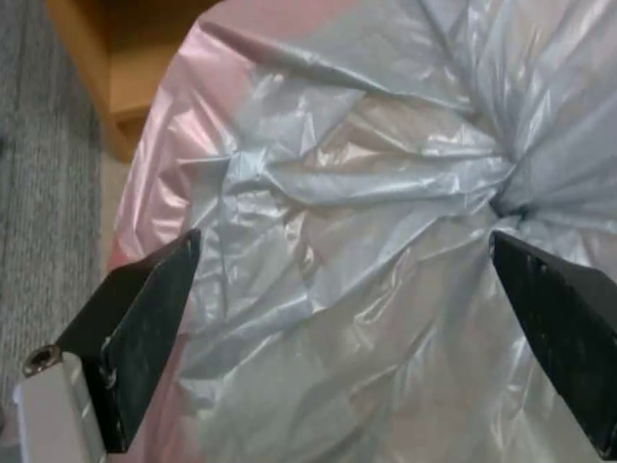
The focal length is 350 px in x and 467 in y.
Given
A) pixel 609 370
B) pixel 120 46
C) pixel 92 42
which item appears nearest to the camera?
pixel 609 370

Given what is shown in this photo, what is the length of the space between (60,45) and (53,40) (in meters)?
0.01

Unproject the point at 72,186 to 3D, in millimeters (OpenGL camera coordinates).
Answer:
(-299, 42, -450)

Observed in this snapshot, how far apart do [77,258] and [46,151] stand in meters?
0.13

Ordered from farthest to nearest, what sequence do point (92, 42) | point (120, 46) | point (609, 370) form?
point (120, 46), point (92, 42), point (609, 370)

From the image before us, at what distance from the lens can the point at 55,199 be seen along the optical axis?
1.451ft

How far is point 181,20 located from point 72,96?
0.18 meters

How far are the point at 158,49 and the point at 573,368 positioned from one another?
48.3cm

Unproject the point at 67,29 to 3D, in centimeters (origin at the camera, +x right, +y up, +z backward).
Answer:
(-22.2, 14.0, -32.6)

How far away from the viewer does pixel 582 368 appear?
0.08 metres

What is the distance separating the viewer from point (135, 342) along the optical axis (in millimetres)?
85

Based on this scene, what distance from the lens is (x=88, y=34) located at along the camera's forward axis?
369 mm

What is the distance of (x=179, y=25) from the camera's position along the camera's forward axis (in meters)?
0.46

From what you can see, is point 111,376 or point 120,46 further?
point 120,46

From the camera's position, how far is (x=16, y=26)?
0.53 meters

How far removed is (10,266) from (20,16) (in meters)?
0.32

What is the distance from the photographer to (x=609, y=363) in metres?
0.07

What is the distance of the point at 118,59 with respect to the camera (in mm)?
434

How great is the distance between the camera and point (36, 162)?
1.502 feet

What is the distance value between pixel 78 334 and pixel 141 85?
40.4 centimetres

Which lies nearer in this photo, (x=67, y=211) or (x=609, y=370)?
(x=609, y=370)

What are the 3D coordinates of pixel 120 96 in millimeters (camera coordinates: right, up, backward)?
(-219, 118, -413)

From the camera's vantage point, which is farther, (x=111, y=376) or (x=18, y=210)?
(x=18, y=210)
